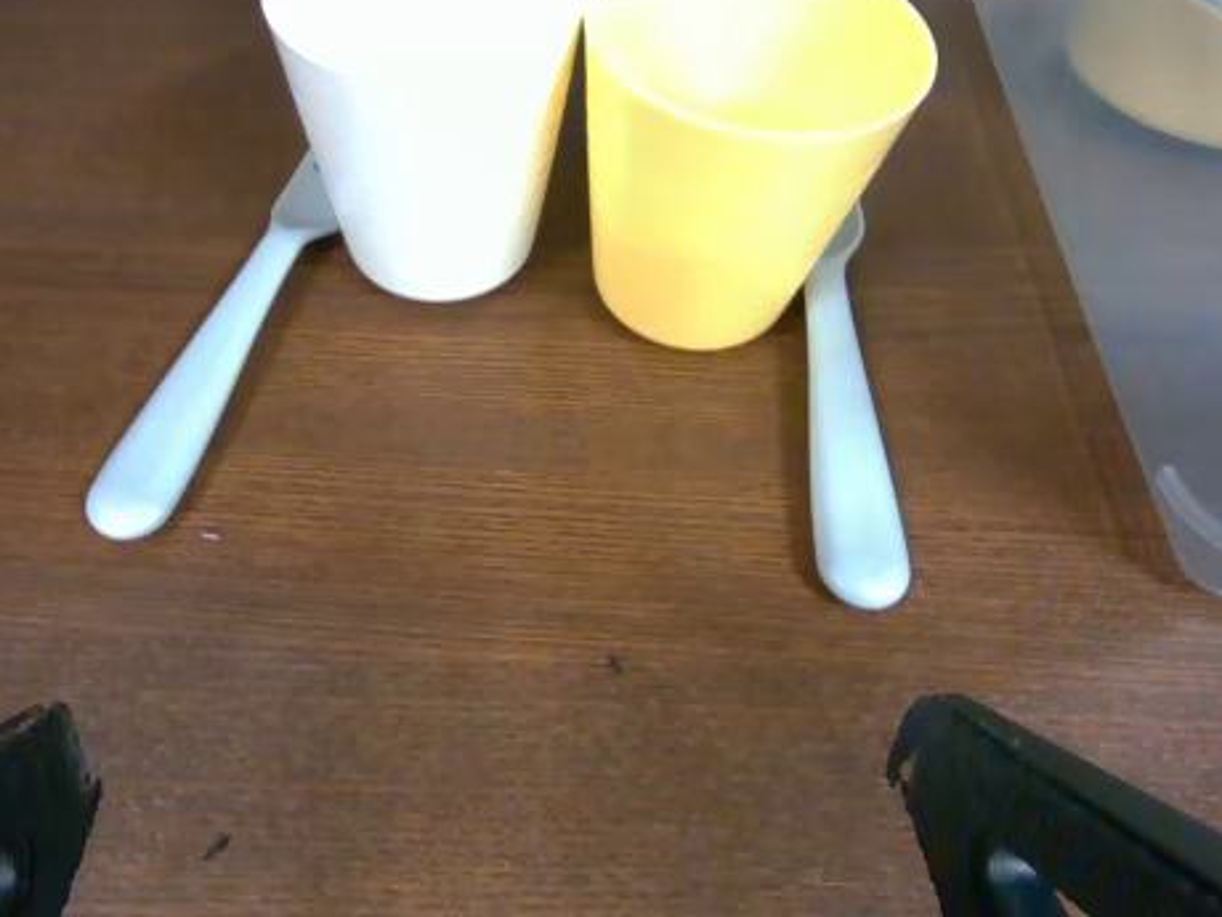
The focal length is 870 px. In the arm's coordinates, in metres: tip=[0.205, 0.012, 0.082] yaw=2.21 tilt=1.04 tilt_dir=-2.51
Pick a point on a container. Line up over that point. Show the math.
Container: at (1175, 62)
Going straight down, the gripper lands at: (498, 868)
Gap right in the image ≈ 0.210 m
Gap up in the image ≈ 0.225 m
Image right, in the arm's axes = (cos(yaw), sin(yaw)) = (cos(2.21), sin(2.21)) = (-0.597, 0.803)
Image up, in the arm's axes = (-sin(yaw), cos(yaw)) = (-0.803, -0.597)
Move = gap right * image right + gap up * image up = 0.210 * (-0.597, 0.803) + 0.225 * (-0.803, -0.597) = (-0.306, 0.034) m
Target = tip + move = (0.205, 0.012) + (-0.306, 0.034) = (-0.101, 0.046) m
Length of the move = sqrt((-0.306)^2 + 0.034^2) = 0.308 m
Lined up already (within 0.02 m)? 0.308 >= 0.02, so no
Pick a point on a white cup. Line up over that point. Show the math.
White cup: at (447, 208)
Going straight down, the gripper lands at: (498, 868)
Gap right in the image ≈ -0.015 m
Gap up in the image ≈ 0.144 m
Image right, in the arm's axes = (cos(yaw), sin(yaw)) = (cos(2.21), sin(2.21)) = (-0.597, 0.803)
Image up, in the arm's axes = (-sin(yaw), cos(yaw)) = (-0.803, -0.597)
Move = gap right * image right + gap up * image up = -0.015 * (-0.597, 0.803) + 0.144 * (-0.803, -0.597) = (-0.107, -0.098) m
Target = tip + move = (0.205, 0.012) + (-0.107, -0.098) = (0.098, -0.086) m
Length of the move = sqrt((-0.107)^2 + (-0.098)^2) = 0.145 m
Lined up already (within 0.02 m)? 0.145 >= 0.02, so no
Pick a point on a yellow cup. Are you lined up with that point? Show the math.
Yellow cup: at (761, 57)
Going straight down, the gripper lands at: (498, 868)
Gap right in the image ≈ 0.066 m
Gap up in the image ≈ 0.183 m
Image right, in the arm's axes = (cos(yaw), sin(yaw)) = (cos(2.21), sin(2.21)) = (-0.597, 0.803)
Image up, in the arm's axes = (-sin(yaw), cos(yaw)) = (-0.803, -0.597)
Move = gap right * image right + gap up * image up = 0.066 * (-0.597, 0.803) + 0.183 * (-0.803, -0.597) = (-0.186, -0.056) m
Target = tip + move = (0.205, 0.012) + (-0.186, -0.056) = (0.019, -0.044) m
Length of the move = sqrt((-0.186)^2 + (-0.056)^2) = 0.194 m
Lined up (within 0.02 m)? 0.194 >= 0.02, so no
